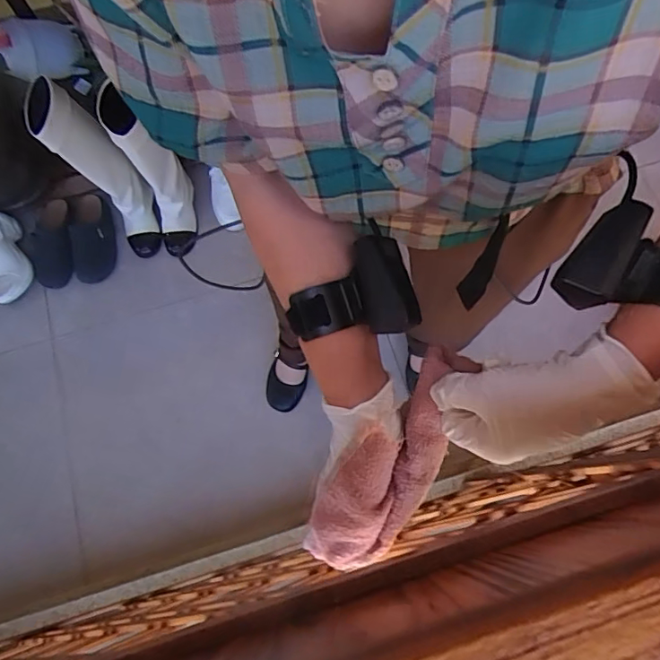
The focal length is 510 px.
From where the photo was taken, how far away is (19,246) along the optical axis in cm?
128.2

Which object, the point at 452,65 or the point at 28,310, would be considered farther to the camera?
the point at 28,310

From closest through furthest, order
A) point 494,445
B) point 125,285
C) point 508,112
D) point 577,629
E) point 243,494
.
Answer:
point 577,629 < point 508,112 < point 494,445 < point 243,494 < point 125,285

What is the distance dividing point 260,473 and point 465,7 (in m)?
1.188

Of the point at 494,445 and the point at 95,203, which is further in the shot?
the point at 95,203

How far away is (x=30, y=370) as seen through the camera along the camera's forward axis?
127.2 cm

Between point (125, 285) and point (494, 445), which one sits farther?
point (125, 285)

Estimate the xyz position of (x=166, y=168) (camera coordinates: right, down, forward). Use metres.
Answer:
(-0.374, -0.370, 1.166)

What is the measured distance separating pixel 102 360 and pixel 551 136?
126.7cm

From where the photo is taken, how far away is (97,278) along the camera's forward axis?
1309 mm

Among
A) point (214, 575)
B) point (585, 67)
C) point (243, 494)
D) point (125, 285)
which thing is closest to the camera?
point (585, 67)

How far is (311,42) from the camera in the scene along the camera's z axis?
0.655 feet

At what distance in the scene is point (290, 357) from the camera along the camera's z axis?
1.157m

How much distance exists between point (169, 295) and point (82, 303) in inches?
8.76

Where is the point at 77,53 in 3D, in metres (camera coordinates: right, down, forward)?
(-0.597, -0.654, 1.207)

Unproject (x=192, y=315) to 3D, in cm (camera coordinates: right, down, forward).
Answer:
(-36.7, -3.9, 136.2)

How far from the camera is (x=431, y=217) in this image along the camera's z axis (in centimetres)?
44.4

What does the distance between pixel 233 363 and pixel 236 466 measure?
264 millimetres

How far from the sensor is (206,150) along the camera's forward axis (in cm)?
32.4

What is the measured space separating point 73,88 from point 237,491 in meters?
1.076

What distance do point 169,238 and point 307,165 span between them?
1.115m

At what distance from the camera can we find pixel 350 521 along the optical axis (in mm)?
367

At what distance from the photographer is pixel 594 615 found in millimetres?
123
